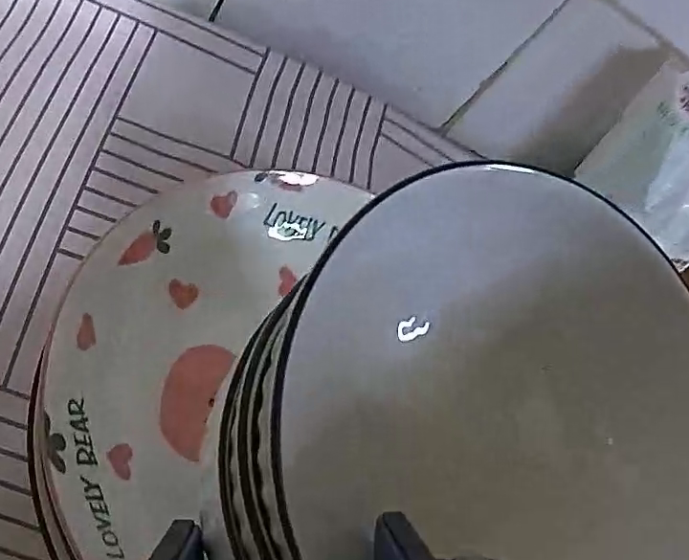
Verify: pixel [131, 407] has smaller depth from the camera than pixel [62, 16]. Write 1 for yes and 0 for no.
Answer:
1
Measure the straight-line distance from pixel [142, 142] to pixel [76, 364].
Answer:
My estimate is 13.9 cm.
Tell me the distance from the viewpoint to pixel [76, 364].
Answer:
The camera is 20.9 cm from pixel [76, 364].
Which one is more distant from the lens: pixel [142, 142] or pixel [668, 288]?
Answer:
Pixel [142, 142] lies farther out.
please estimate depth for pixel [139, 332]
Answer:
Close to 23.7 cm.
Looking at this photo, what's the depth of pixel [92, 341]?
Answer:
Pixel [92, 341] sits about 21.8 cm away.
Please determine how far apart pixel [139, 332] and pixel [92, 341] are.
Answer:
About 2.2 cm apart.
